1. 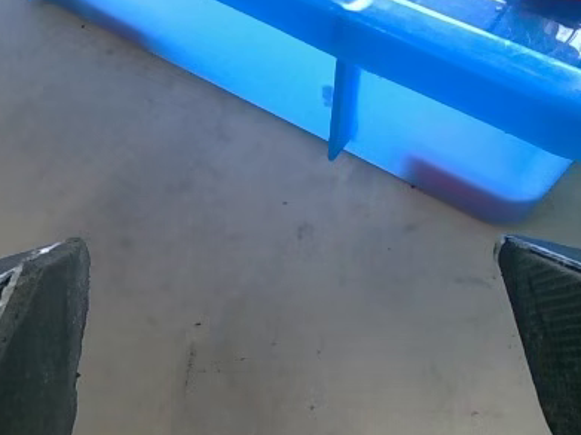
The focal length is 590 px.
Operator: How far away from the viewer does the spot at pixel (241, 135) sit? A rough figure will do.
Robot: ~7 inches
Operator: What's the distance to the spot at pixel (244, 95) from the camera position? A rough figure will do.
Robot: ~7 inches
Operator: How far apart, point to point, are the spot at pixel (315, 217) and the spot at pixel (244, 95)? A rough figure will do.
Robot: ~2 inches
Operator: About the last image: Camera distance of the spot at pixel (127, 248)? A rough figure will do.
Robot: ~6 inches
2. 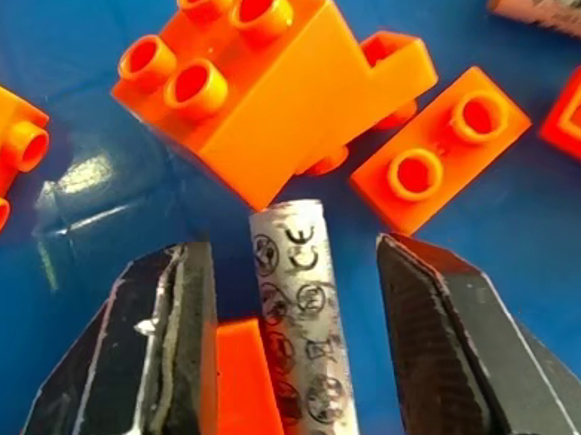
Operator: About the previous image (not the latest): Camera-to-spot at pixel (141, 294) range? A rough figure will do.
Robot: ~6 inches
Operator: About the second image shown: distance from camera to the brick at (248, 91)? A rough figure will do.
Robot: ~3 inches
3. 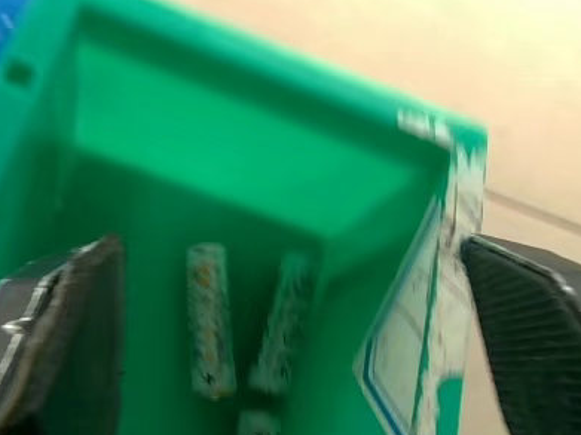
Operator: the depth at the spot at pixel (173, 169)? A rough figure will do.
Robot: ~7 inches
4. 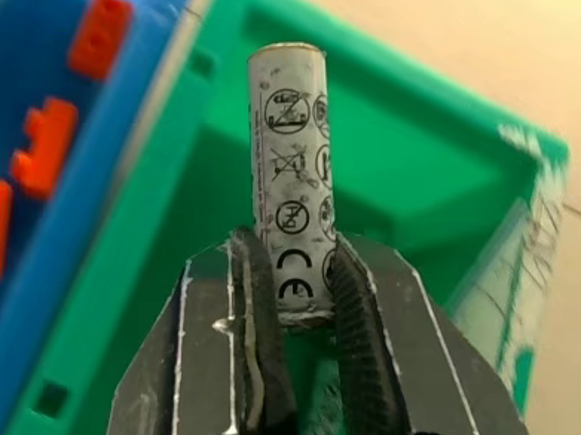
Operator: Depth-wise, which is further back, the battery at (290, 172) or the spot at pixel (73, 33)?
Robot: the spot at pixel (73, 33)
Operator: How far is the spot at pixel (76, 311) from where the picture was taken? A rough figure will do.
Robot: ~5 inches
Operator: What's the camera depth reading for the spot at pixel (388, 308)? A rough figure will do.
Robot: ~3 inches
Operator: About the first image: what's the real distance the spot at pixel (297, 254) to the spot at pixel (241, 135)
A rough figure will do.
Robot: ~2 inches
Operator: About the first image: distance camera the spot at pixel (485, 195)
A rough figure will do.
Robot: ~6 inches
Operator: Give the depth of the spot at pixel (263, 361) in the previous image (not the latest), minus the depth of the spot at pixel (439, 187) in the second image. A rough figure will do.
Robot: 3 inches
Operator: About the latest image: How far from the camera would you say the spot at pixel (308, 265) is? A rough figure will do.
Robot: ~4 inches
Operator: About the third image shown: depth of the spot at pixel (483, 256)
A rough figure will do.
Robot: ~4 inches
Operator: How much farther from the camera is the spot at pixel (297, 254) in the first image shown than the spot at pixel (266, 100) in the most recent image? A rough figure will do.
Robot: 2 inches
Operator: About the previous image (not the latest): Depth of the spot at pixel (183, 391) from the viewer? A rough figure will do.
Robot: ~7 inches
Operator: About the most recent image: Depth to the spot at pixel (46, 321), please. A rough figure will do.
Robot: ~5 inches
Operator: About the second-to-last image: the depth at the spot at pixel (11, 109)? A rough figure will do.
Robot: ~5 inches
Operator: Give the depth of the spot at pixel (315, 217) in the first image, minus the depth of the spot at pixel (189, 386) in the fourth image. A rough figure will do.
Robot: 4 inches
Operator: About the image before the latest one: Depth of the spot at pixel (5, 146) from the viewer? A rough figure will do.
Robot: ~4 inches
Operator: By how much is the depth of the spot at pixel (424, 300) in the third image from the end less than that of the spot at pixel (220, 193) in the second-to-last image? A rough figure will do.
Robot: 5 inches
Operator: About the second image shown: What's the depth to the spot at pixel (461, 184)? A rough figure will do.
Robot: ~4 inches
